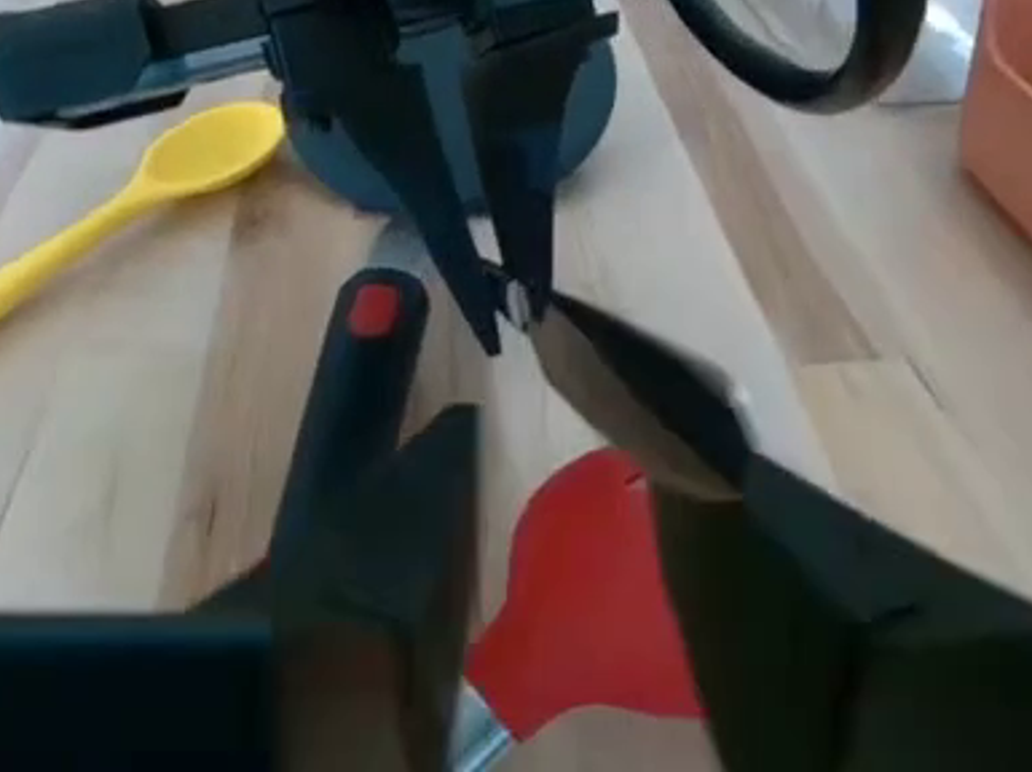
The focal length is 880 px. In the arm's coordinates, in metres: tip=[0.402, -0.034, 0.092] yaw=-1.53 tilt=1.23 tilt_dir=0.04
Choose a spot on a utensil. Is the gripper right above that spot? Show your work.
Utensil: pixel (207, 154)
Where the gripper would land: (549, 695)
Gap right in the picture ~ -0.115 m
Gap up in the picture ~ 0.214 m
Picture right, in the arm's axes = (cos(yaw), sin(yaw)) = (cos(-1.53), sin(-1.53)) = (0.041, -0.999)
Picture up, in the arm's axes = (-sin(yaw), cos(yaw)) = (0.999, 0.041)
Move = gap right * picture right + gap up * picture up = -0.115 * (0.041, -0.999) + 0.214 * (0.999, 0.041) = (0.209, 0.124) m
Target = tip + move = (0.402, -0.034) + (0.209, 0.124) = (0.611, 0.090) m
Length of the move = sqrt(0.209**2 + 0.124**2) = 0.243 m
Lined up (within 0.02 m)? 0.243 >= 0.02, so no
